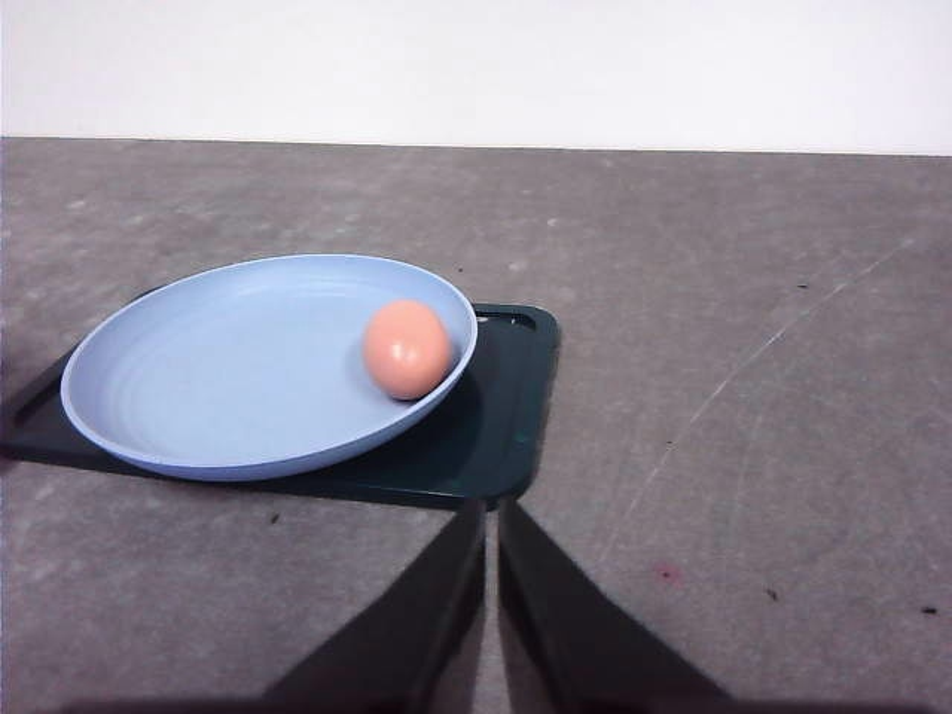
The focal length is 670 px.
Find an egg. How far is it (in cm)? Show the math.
Location: (408, 353)
Endpoints: (370, 375), (441, 323)
Size in pixels = sqrt((441 - 370)**2 + (375 - 323)**2) = 88 px
Physical size ~ 4.4 cm
Depth = focal length * physical size / size in pixels = 670 * 4.4 / 88 = 33.5 cm
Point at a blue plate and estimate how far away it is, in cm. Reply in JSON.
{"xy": [229, 375], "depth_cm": 36.1}
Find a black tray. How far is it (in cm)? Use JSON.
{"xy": [473, 449], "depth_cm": 31.2}
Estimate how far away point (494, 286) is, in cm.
45.7
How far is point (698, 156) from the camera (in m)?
0.680
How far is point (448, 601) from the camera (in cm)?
8.4
